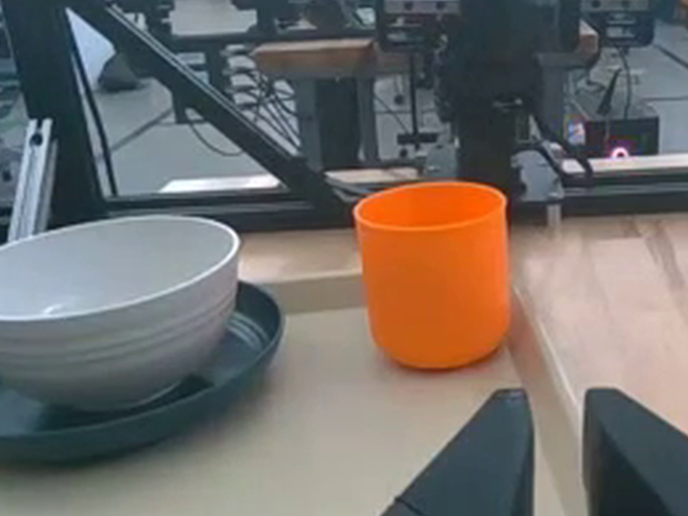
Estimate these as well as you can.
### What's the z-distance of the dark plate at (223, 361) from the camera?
Approx. 50.7 cm.

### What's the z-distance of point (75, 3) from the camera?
Approx. 73.9 cm.

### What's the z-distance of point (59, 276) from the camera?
Approx. 53.4 cm.

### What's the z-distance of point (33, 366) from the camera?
Approx. 43.5 cm.

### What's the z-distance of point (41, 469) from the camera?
Approx. 45.1 cm.

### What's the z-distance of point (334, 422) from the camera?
Approx. 45.6 cm.

